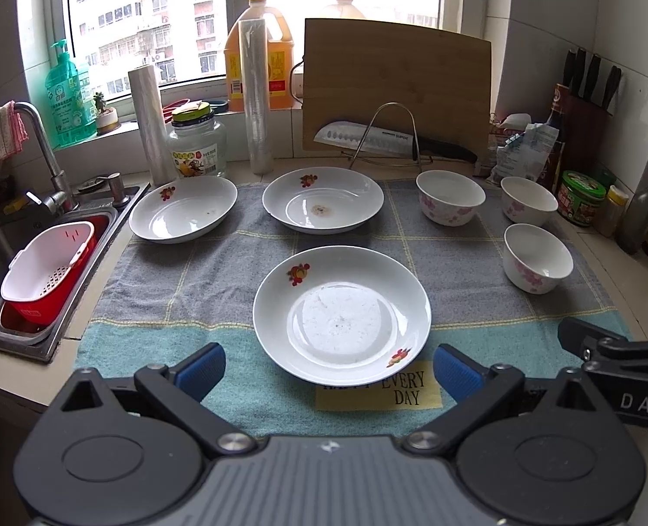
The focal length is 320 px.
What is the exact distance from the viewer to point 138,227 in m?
0.436

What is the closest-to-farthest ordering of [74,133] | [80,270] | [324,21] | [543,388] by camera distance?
[543,388] < [80,270] < [324,21] < [74,133]

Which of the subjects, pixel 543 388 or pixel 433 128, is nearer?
pixel 543 388

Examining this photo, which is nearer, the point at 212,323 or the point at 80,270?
the point at 212,323

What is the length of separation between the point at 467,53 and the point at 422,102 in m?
0.141

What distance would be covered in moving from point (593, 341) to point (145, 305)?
42.2 cm

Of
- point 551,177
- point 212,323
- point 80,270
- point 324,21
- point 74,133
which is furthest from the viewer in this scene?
point 74,133

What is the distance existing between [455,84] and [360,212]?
313 mm

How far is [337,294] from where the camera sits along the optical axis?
36.5 centimetres

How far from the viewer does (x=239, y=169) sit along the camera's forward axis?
2.030 ft

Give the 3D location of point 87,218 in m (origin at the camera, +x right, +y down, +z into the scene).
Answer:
(-0.486, -0.095, 0.530)

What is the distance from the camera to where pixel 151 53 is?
0.591m

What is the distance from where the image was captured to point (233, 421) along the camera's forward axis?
255 mm

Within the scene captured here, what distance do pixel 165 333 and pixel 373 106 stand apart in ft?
1.558

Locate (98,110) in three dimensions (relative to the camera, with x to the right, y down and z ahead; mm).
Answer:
(-538, -366, 571)

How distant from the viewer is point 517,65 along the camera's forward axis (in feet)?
1.620

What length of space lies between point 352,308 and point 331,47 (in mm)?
436

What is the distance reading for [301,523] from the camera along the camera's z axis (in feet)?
0.125

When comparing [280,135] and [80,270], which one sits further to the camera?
[280,135]

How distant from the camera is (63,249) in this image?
495mm

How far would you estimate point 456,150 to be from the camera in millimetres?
524

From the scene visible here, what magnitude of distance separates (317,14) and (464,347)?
24.32 inches

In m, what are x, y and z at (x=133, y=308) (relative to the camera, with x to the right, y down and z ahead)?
(-0.237, 0.055, 0.351)
